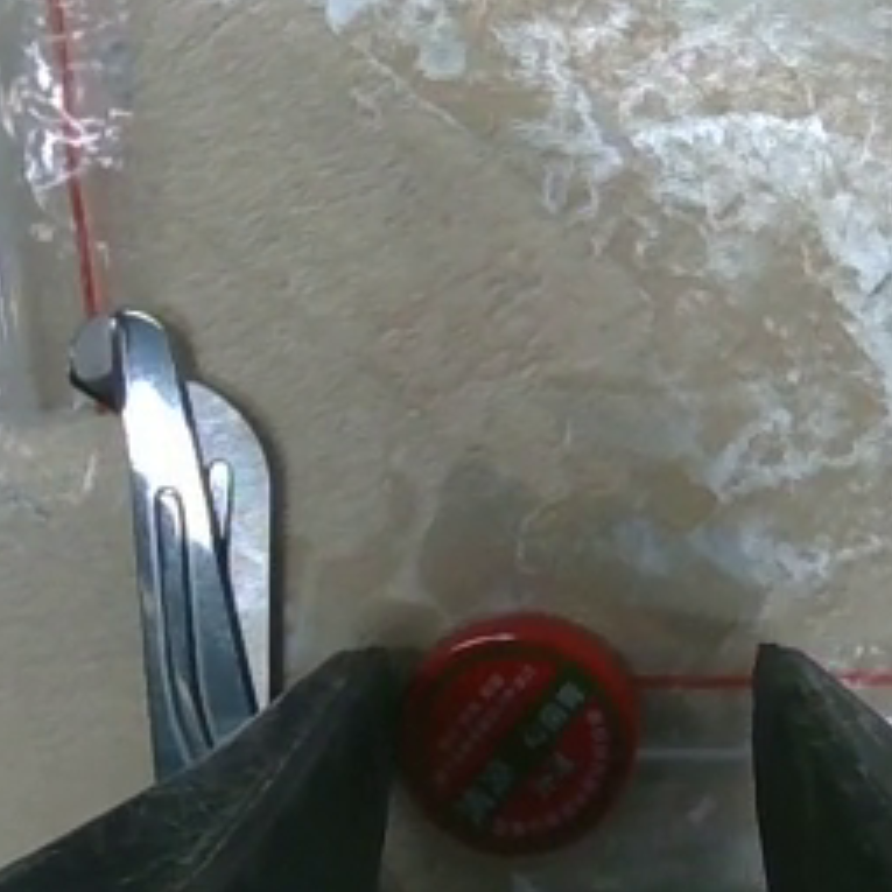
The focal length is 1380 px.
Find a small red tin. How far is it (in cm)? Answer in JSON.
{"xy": [522, 729], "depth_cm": 14.7}
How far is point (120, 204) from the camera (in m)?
0.137
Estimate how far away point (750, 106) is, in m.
0.140
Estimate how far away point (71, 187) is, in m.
0.136
